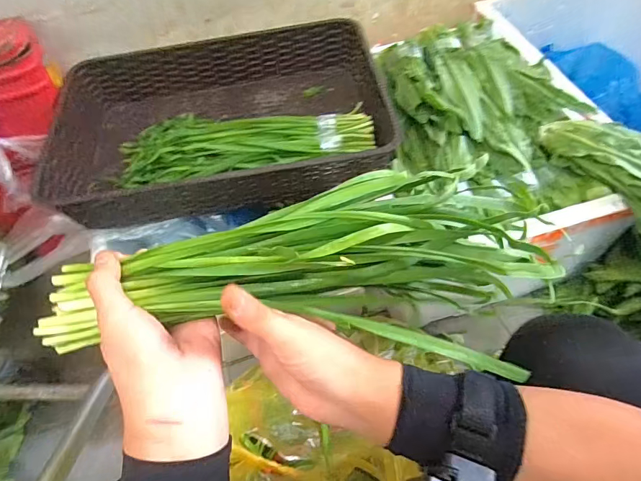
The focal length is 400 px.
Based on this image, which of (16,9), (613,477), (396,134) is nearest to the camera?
(613,477)

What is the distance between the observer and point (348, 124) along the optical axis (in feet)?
2.374

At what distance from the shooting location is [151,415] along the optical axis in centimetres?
25.0

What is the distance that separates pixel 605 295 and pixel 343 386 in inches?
27.45

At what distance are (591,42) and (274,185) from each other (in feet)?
3.333

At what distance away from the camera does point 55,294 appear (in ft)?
0.966

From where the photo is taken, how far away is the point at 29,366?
77.7 cm

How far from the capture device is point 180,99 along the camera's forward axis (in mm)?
829

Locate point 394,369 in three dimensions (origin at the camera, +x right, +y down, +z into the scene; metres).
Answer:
(0.053, 0.093, 0.290)

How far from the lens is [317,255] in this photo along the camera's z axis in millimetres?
280

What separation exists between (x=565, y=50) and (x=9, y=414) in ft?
5.197

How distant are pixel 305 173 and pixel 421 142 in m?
0.251

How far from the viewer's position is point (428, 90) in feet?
2.407

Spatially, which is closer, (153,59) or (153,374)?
(153,374)

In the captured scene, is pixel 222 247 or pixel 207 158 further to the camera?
pixel 207 158

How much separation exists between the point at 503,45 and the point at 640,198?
0.399 m

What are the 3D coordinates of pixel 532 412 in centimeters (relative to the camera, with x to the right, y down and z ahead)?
(14.0, 11.4, 26.5)

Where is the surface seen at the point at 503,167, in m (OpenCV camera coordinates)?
(0.318, -0.127, 0.699)

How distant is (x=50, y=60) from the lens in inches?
30.00

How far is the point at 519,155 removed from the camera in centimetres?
69.6

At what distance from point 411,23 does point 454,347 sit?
3.047 feet

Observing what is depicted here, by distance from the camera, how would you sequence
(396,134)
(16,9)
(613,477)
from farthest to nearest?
(16,9)
(396,134)
(613,477)

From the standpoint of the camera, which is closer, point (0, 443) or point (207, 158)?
point (207, 158)
